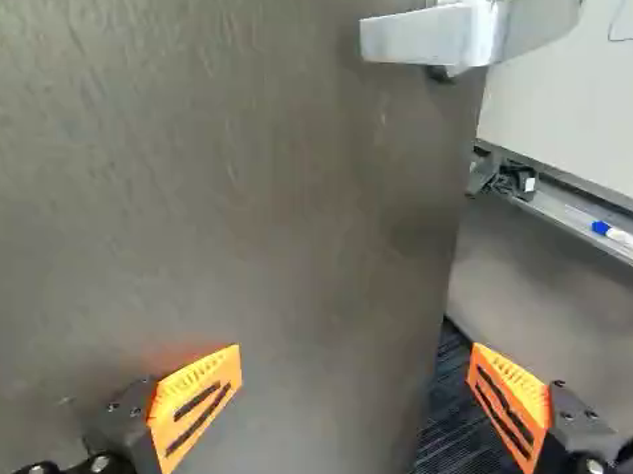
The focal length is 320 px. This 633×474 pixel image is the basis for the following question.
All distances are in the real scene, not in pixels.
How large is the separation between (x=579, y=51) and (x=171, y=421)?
0.74 m

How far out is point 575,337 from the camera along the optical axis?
2.301 feet

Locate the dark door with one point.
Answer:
[199, 175]

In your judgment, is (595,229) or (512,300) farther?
(512,300)

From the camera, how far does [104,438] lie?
104 mm

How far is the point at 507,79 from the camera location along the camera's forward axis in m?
0.66

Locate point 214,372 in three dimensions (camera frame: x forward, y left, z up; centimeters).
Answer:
(15.7, 5.2, -6.9)

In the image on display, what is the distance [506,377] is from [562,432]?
3.3 cm

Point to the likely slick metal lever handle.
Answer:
(471, 32)

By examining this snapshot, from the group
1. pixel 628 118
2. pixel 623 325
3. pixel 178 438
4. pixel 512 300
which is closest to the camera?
pixel 178 438

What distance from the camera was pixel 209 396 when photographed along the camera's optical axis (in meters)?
0.15

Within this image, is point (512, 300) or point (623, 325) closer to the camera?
point (623, 325)

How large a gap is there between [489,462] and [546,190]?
73.7 centimetres

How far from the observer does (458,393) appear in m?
0.94

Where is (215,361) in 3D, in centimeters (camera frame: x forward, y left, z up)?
(16.1, 5.2, -6.5)

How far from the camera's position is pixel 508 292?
876mm

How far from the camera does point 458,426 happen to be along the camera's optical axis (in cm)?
85.3

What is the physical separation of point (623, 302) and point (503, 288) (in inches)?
12.43

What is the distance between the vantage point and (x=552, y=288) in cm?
73.8
